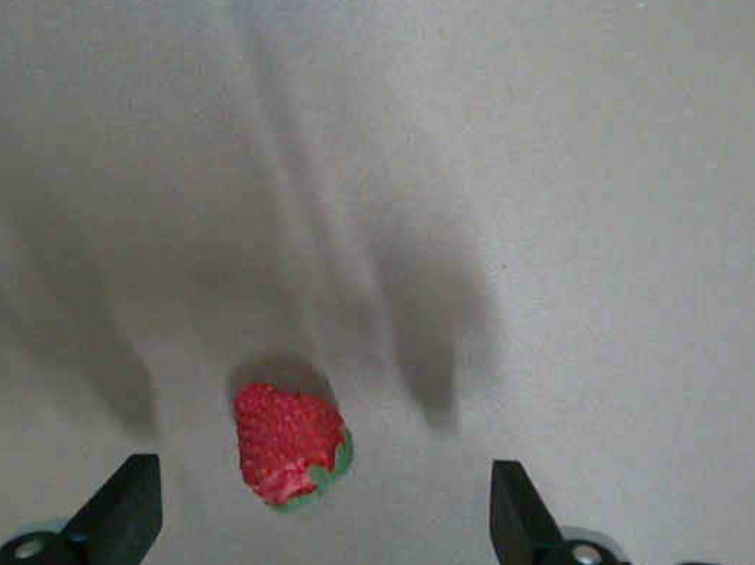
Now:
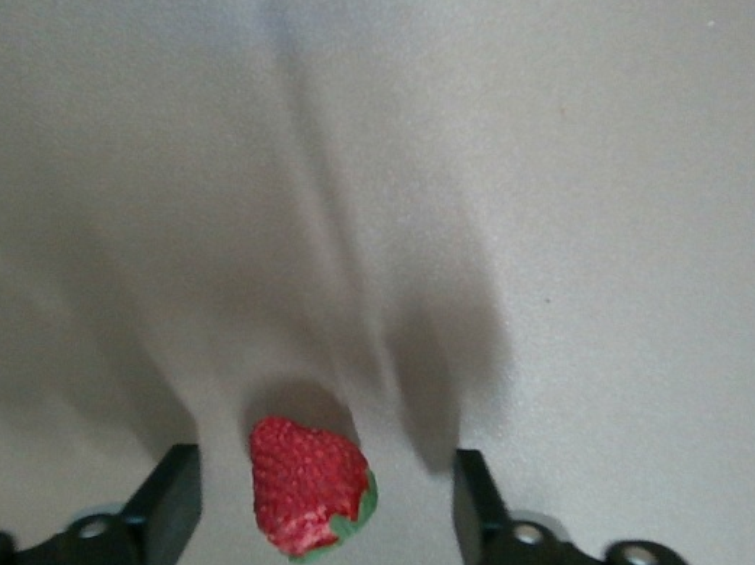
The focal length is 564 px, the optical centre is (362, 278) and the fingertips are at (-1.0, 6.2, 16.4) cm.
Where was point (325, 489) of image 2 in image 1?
[304, 442]
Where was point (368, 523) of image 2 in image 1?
[346, 474]
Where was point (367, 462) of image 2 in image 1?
[343, 420]
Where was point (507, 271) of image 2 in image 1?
[467, 240]
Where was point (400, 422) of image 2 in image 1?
[376, 386]
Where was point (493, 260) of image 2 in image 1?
[453, 230]
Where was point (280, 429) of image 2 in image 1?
[262, 392]
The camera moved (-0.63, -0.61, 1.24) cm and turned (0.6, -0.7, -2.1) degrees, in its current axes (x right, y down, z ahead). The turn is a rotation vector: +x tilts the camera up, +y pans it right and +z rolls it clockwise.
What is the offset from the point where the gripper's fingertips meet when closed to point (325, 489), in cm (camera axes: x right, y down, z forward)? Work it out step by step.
In image 1: (304, 442)
Lens distortion: small
Corrected for the turn = (304, 442) rotated by (-0.6, 0.7, 2.1) degrees = (305, 446)
Shift in y = 446 − 489 = -43 px
Pixels from centre = 446 − 278 = 168 px
Depth = (focal length × move down − pixels from centre × move ahead) / shift = (564 × (-0.61) − 168 × 1.24) / (-43) = (-344.04 − 208.32) / (-43) = -552.36 / (-43) = 12.8 cm
Right of the camera = (x − centre x) × depth / focal length = (325 − 362) × 12.8 / 564 = -0.8 cm
Down from the camera = (y − centre y) × depth / focal length = (489 − 278) × 12.8 / 564 = 4.8 cm
Offset = (right, down, depth) − fingertips = (-0.8, 4.8, 12.8) − (-1.0, 6.2, 16.4) = (0.2, -1.4, -3.6) cm
If I closed now, would that point be between the fingertips? maybe
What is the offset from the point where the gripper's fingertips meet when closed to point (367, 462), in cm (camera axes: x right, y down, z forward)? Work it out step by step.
In image 1: (343, 420)
Lens distortion: small
Corrected for the turn = (343, 420) rotated by (-0.6, 0.7, 2.1) degrees = (345, 426)
Shift in y = 426 − 462 = -36 px
Pixels from centre = 426 − 278 = 148 px
Depth = (focal length × move down − pixels from centre × move ahead) / shift = (564 × (-0.61) − 148 × 1.24) / (-36) = (-344.04 − 183.52) / (-36) = -527.56 / (-36) = 14.7 cm
Right of the camera = (x − centre x) × depth / focal length = (367 − 362) × 14.7 / 564 = 0.1 cm
Down from the camera = (y − centre y) × depth / focal length = (462 − 278) × 14.7 / 564 = 4.8 cm
Offset = (right, down, depth) − fingertips = (0.1, 4.8, 14.7) − (-1.0, 6.2, 16.4) = (1.1, -1.4, -1.7) cm
If I closed now, would that point be between the fingertips? maybe
